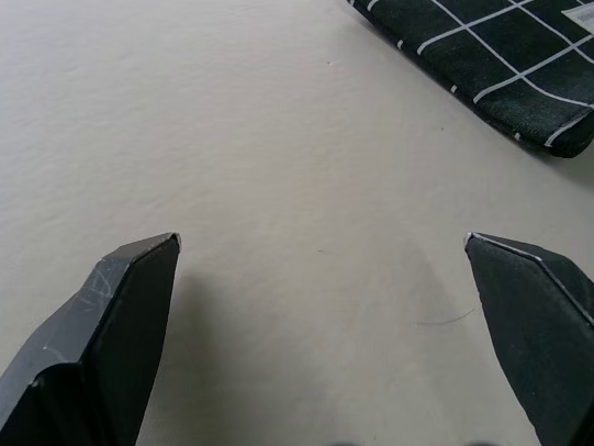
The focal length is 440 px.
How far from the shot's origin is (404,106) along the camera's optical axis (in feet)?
0.599

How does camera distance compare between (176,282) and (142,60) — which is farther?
(142,60)

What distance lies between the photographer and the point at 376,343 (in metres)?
0.112

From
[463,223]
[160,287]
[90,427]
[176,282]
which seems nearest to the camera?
[90,427]

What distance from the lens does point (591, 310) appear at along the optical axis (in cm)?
6.5

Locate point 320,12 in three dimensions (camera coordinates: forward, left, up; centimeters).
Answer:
(20.9, -1.1, 10.1)

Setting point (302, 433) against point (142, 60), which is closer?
point (302, 433)

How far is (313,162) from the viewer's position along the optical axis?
14.8 centimetres

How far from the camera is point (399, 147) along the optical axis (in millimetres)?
165

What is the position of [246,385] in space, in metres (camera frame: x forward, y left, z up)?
(0.099, 0.012, -0.037)

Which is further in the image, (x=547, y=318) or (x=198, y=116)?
(x=198, y=116)

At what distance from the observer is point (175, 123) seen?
0.142 meters

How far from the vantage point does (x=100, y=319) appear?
6.3 cm

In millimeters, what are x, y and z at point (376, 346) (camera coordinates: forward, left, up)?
(111, -20, -32)

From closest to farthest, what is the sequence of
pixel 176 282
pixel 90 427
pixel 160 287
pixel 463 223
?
1. pixel 90 427
2. pixel 160 287
3. pixel 176 282
4. pixel 463 223

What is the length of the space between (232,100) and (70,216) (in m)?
0.071

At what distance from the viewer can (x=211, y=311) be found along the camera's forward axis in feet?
0.352

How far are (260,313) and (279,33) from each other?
13.2cm

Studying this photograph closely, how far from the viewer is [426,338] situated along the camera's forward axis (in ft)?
0.373

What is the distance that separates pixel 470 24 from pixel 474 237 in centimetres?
15.2

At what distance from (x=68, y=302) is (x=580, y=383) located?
79 millimetres

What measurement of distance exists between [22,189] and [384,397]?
4.30 inches

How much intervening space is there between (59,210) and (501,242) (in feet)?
0.356
